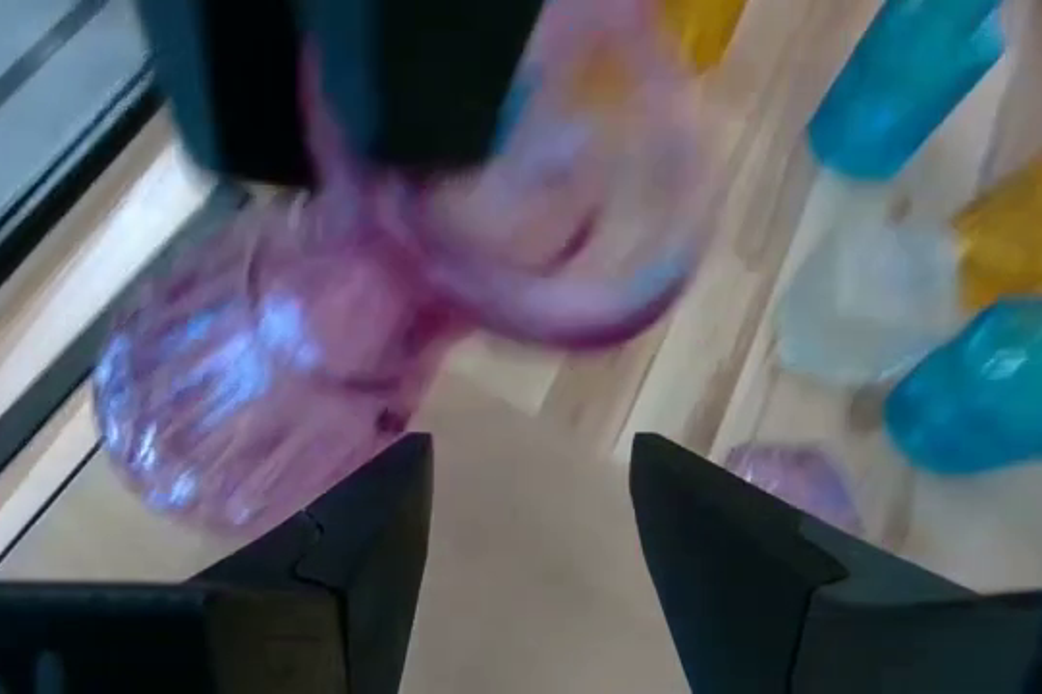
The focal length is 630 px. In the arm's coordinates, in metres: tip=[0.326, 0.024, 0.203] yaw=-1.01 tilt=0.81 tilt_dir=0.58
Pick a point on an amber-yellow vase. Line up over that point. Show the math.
Amber-yellow vase: pixel (1027, 228)
Where the gripper would land: (528, 530)
Error right in the picture ≈ 0.249 m
Error up in the picture ≈ 0.155 m
Picture right, in the arm's axes = (cos(yaw), sin(yaw)) = (cos(-1.01), sin(-1.01)) = (0.532, -0.847)
Picture up, in the arm's axes = (-sin(yaw), cos(yaw)) = (0.847, 0.532)
Move = error right · picture right + error up · picture up = 0.249 · (0.532, -0.847) + 0.155 · (0.847, 0.532) = (0.264, -0.128) m
New position = tip + move = (0.326, 0.024) + (0.264, -0.128) = (0.590, -0.104) m
Length of the move = √(0.264² + (-0.128)²) = 0.293 m
Already lined up (within 0.02 m)? 0.293 ≥ 0.02, so no
